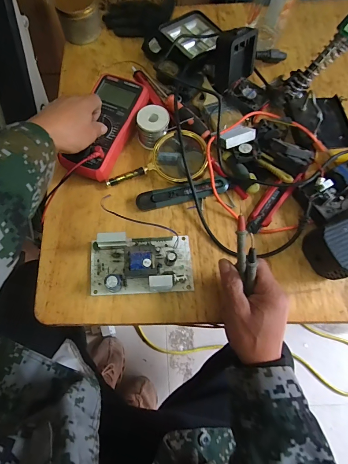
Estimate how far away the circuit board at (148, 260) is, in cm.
40.8
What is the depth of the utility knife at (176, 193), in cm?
45.7
